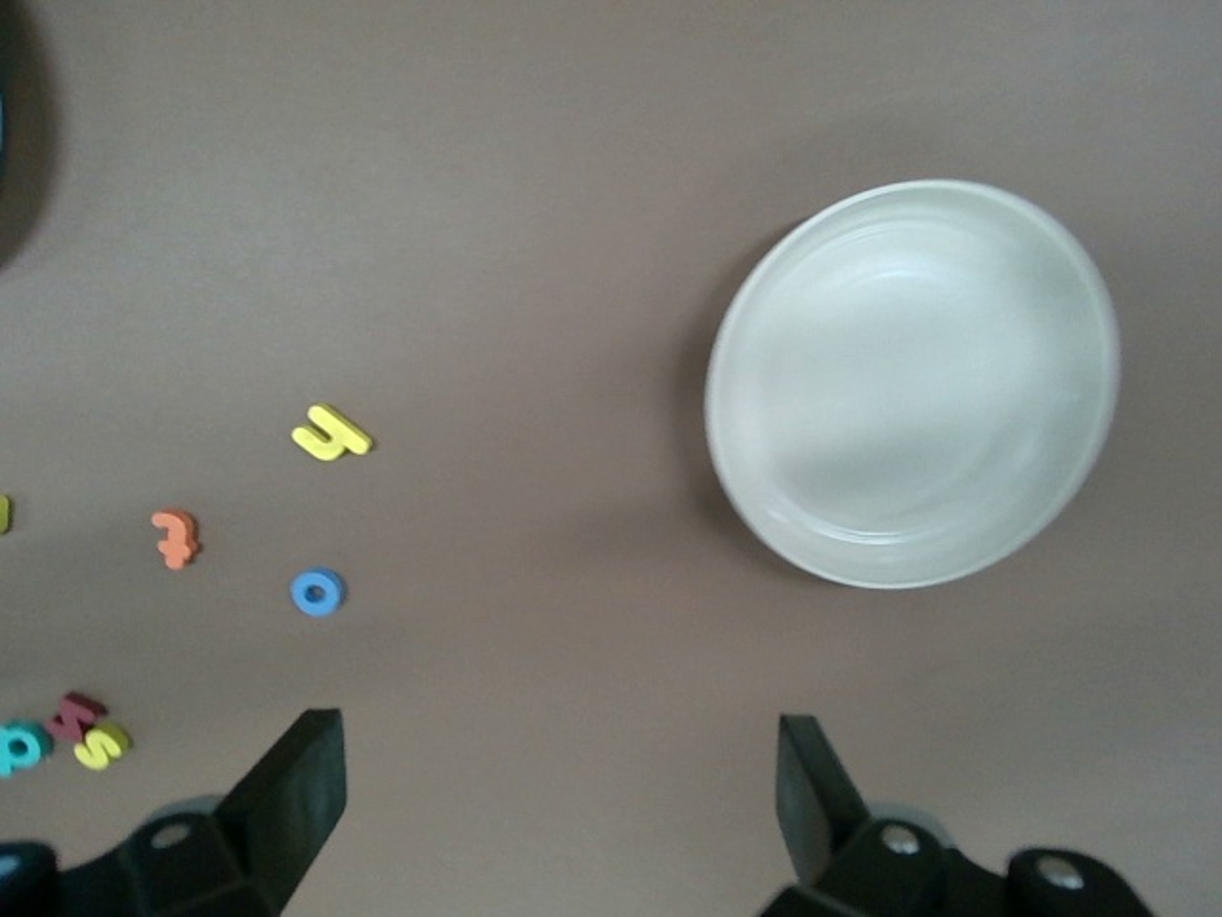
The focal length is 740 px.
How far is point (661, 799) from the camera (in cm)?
44.0
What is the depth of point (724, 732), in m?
0.429
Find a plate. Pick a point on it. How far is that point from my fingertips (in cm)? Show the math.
Where the fingertips would meet: pixel (567, 730), depth ≈ 16.4 cm
Plate: pixel (913, 371), depth ≈ 37.2 cm
Forward = object depth − fingertip depth = 37.2 − 16.4 = 20.8 cm
Right of the fingertips ≈ 16.1 cm
Down from the fingertips ≈ -10.5 cm
Straight-line distance = √(forward² + right² + down²) = √(20.8² + 16.1² + (-10.5)²) = 28.3 cm
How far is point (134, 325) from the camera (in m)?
0.362
